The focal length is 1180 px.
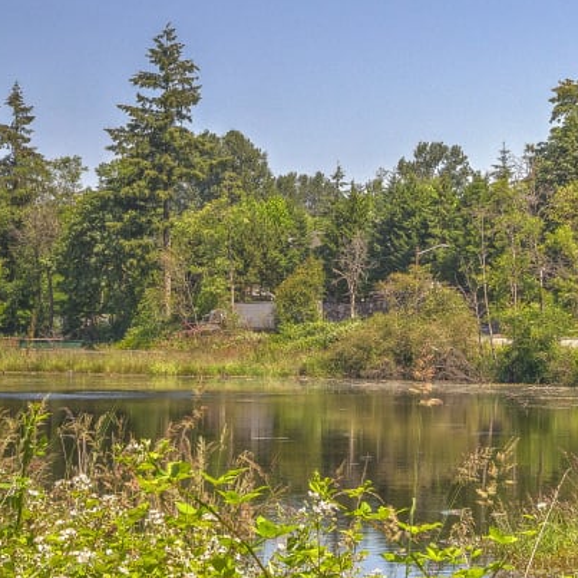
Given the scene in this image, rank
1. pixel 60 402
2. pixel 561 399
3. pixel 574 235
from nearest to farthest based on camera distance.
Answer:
pixel 60 402, pixel 561 399, pixel 574 235

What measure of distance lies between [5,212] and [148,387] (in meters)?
22.8

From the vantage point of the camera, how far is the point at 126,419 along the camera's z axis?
2123cm

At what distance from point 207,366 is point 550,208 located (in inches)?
729

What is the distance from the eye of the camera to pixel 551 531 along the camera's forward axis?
10106mm

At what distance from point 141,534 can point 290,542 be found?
0.75 metres

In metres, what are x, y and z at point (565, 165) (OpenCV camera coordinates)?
(12.33, -5.57, 54.11)

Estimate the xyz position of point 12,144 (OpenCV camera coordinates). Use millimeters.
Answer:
(-14014, -7336, 58320)

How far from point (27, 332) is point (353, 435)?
35974 millimetres

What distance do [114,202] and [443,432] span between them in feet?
103

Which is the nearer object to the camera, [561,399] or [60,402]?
[60,402]

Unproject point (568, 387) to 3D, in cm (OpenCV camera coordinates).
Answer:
(787, 279, 3446)

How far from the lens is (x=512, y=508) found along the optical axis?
38.2ft

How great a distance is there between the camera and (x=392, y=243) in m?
53.4

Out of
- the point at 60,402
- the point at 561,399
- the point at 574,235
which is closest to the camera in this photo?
the point at 60,402

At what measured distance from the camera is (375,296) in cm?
5181

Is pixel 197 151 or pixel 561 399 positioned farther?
pixel 197 151

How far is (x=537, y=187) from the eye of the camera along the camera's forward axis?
180 ft

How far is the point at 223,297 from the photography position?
50.1 metres

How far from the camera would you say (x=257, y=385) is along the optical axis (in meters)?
35.2

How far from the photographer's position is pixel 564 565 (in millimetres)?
9875

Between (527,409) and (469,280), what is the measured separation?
2011 cm
